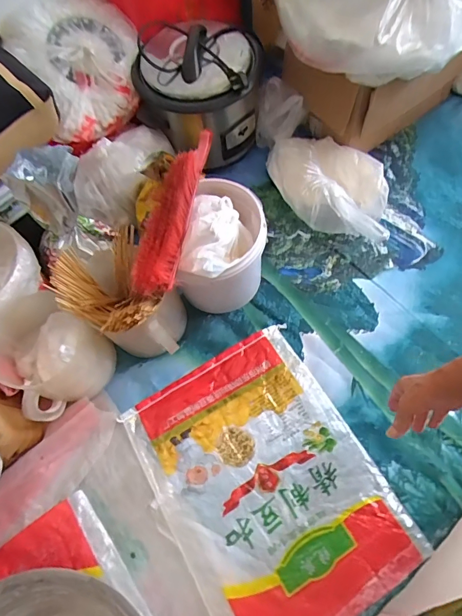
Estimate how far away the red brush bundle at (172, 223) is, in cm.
70.2
